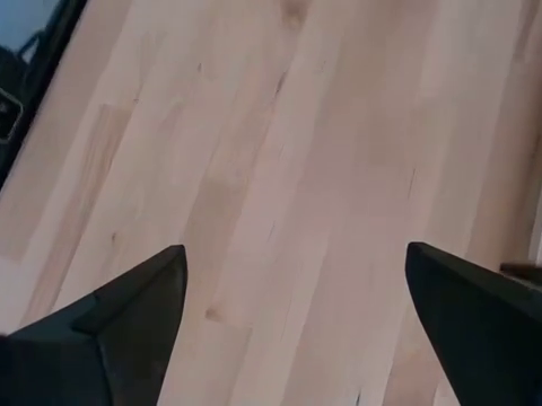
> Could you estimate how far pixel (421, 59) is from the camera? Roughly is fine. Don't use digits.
Four hundred seventeen millimetres
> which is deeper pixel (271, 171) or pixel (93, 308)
Pixel (271, 171)
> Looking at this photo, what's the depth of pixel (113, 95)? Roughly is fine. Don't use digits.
Three hundred eighty-two millimetres
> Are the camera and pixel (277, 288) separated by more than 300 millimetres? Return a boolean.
True
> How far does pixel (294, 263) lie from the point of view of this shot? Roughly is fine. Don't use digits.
Three hundred sixty-eight millimetres
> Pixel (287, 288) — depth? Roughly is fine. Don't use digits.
Three hundred sixty-four millimetres
